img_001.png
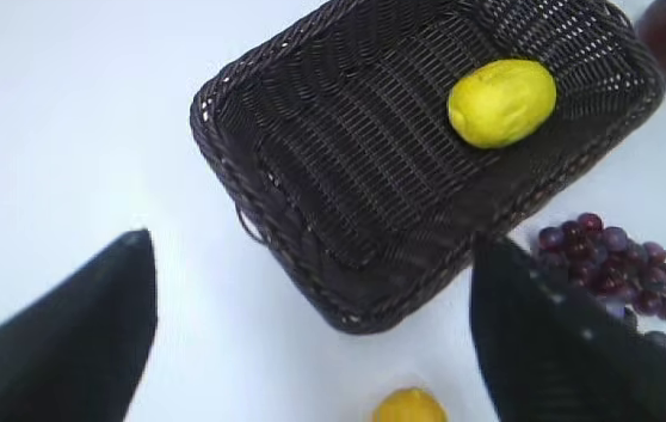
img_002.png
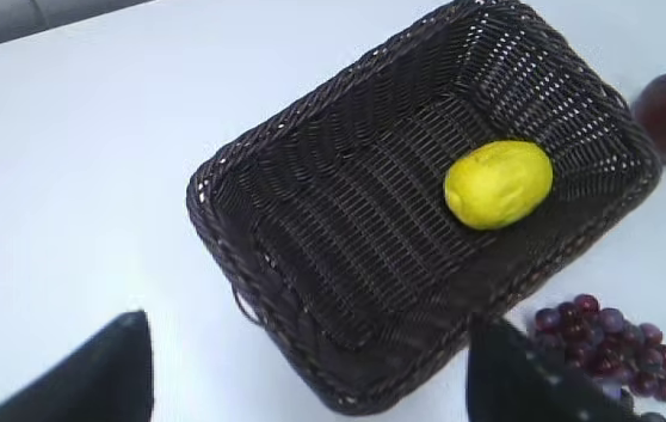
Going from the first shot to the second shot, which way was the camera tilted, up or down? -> Up.
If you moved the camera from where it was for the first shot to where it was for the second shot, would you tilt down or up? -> Up.
